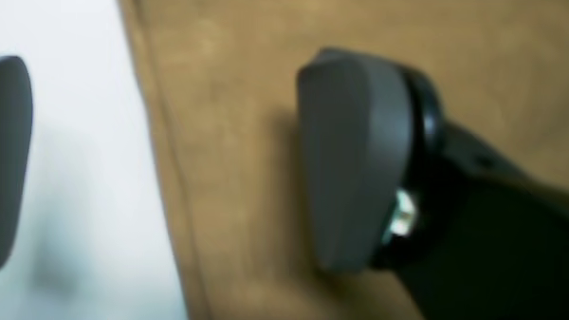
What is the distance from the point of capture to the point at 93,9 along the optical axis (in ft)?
0.466

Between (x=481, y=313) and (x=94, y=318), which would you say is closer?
(x=481, y=313)

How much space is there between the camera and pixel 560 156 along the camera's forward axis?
170mm

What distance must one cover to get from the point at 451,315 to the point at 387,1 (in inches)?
3.53

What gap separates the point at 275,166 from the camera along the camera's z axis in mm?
163

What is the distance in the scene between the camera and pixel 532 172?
0.559ft

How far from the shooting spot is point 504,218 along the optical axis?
0.077m

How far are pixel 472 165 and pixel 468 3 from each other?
8.2 cm

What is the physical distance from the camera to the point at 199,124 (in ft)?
0.511

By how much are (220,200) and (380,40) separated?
0.223 ft

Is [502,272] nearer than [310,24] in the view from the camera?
Yes

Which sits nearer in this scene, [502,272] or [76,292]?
[502,272]

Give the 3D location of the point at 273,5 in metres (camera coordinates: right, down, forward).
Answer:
(-0.003, -0.044, 0.145)

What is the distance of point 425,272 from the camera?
3.65 inches

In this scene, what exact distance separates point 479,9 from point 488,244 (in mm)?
92

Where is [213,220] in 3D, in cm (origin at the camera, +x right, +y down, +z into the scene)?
(-2.3, 2.0, 16.8)

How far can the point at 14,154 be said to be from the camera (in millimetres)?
96

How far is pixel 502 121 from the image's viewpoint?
0.535ft

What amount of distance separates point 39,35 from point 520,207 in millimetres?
131

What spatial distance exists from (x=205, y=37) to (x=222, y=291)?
8.6cm

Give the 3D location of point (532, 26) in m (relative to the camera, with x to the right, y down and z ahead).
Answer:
(0.066, -0.037, 0.154)
